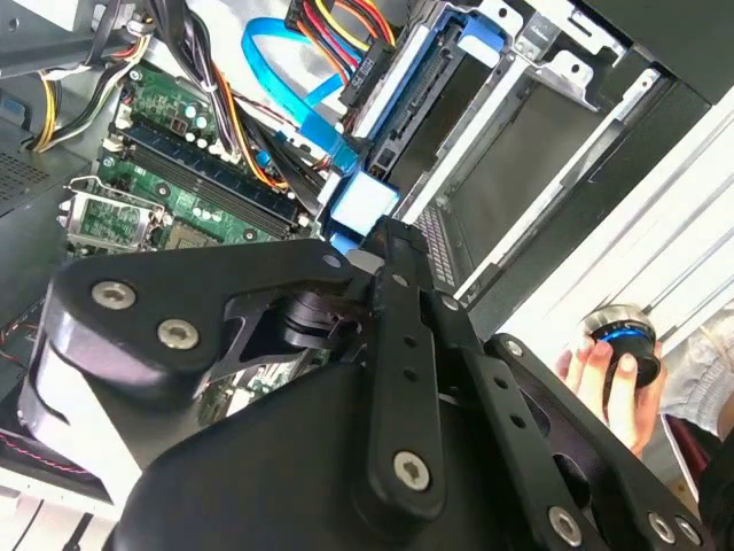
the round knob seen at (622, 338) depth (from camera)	405 millimetres
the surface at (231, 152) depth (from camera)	313 millimetres
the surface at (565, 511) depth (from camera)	69 millimetres
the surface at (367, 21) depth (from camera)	217 millimetres
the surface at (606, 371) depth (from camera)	397 millimetres
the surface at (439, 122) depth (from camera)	194 millimetres
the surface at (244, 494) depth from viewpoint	57 millimetres
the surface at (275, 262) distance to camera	100 millimetres
